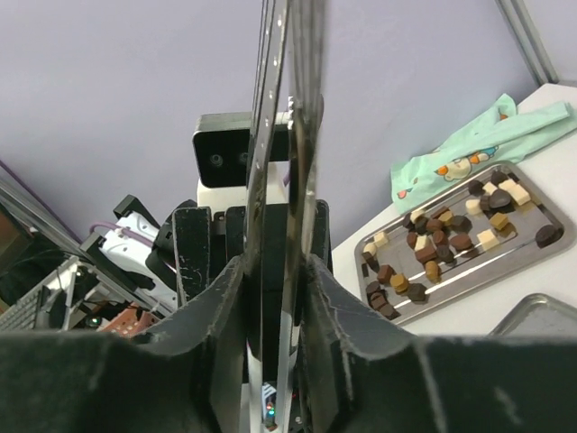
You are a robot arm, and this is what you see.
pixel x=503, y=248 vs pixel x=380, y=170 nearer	pixel x=503, y=248
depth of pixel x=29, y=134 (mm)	761
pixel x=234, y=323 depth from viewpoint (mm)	82
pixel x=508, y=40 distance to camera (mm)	823
